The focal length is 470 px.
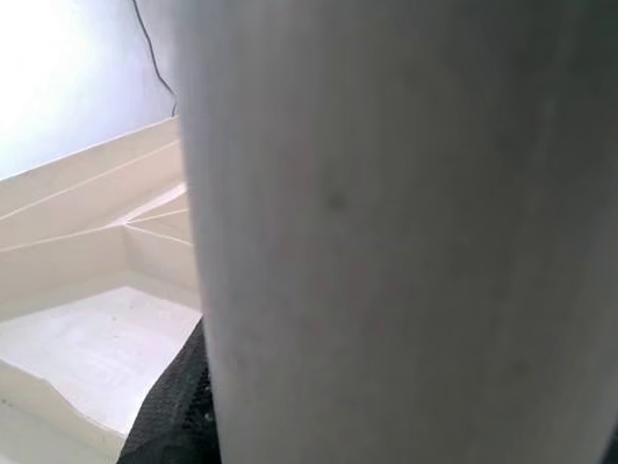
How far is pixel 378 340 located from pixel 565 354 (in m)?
0.022

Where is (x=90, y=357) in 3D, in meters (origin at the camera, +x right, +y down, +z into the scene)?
(-0.114, 0.065, 0.243)

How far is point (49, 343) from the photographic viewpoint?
25.1cm

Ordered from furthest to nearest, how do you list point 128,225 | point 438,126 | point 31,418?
1. point 128,225
2. point 31,418
3. point 438,126

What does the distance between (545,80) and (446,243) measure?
17 millimetres

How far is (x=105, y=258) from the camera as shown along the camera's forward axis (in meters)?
0.307

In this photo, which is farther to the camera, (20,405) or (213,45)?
(20,405)

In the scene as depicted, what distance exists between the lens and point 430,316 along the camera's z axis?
50mm

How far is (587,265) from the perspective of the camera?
0.158ft

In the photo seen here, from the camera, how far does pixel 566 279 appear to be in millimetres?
48

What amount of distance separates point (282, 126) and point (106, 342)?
0.246 metres

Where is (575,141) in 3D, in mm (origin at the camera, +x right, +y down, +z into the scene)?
(24, -8, 43)

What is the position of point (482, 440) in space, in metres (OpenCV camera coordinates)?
(0.021, 0.025, 0.056)

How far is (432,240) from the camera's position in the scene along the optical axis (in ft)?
0.152

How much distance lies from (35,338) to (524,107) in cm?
27.8

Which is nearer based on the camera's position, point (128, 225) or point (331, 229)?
point (331, 229)

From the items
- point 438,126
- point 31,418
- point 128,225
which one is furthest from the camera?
point 128,225

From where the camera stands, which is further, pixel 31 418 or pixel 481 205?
pixel 31 418

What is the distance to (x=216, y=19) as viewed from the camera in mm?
43

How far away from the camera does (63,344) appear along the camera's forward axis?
251mm

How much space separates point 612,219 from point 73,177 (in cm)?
40.2

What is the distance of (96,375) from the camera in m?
0.232
